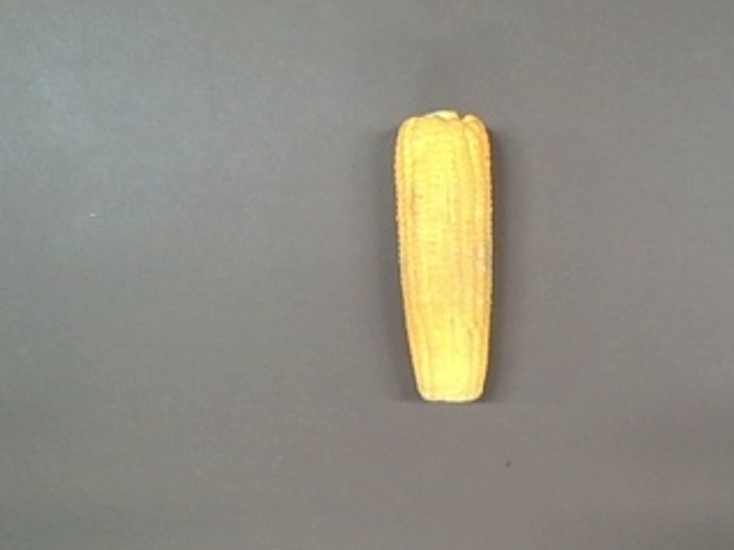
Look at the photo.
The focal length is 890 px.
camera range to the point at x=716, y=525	49.9 centimetres.
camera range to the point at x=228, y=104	52.7 centimetres.
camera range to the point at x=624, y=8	49.5 centimetres.
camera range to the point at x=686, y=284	49.6 centimetres.
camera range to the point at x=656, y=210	49.7 centimetres.
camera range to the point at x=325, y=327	52.6 centimetres.
